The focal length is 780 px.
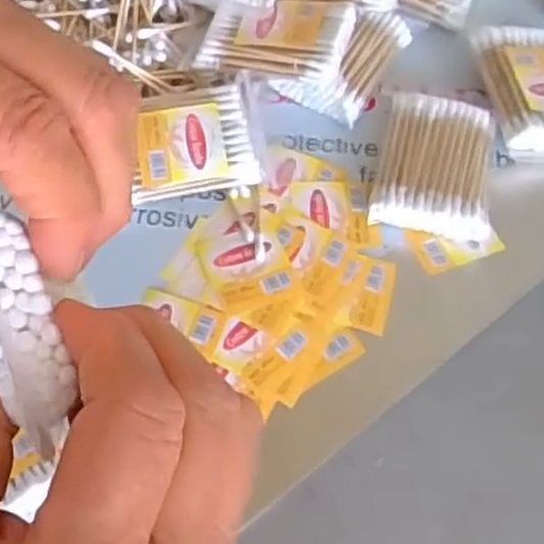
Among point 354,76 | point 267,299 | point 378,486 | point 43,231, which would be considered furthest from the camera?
point 378,486

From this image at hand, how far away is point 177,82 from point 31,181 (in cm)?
26.7

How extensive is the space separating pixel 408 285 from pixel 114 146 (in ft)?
0.771

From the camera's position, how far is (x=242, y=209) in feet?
1.300

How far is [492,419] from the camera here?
0.815 meters

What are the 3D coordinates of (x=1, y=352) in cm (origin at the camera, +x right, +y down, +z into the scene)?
(-6.4, 1.9, 18.0)

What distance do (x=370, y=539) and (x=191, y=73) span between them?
52.4 cm

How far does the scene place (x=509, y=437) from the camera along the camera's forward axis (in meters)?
0.810

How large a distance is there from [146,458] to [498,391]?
719 millimetres

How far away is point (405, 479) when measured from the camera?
790 mm

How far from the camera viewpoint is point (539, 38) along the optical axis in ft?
1.423

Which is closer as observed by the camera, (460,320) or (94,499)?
(94,499)

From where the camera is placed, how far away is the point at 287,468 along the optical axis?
1.116ft

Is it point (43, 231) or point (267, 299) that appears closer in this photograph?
point (43, 231)

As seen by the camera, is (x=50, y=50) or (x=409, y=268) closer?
(x=50, y=50)

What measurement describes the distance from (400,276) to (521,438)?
48.8 centimetres

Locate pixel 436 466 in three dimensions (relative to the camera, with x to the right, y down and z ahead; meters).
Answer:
(0.160, 0.191, 0.797)

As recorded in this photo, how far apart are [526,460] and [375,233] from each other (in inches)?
19.58

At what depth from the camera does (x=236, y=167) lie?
38.7 centimetres

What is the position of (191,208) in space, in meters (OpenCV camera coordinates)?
(-0.042, -0.033, 0.399)

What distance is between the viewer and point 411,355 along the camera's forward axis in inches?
14.60

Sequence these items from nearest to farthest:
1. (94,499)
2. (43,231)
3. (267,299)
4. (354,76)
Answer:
(94,499) < (43,231) < (267,299) < (354,76)

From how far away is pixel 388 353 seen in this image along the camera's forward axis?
371 millimetres
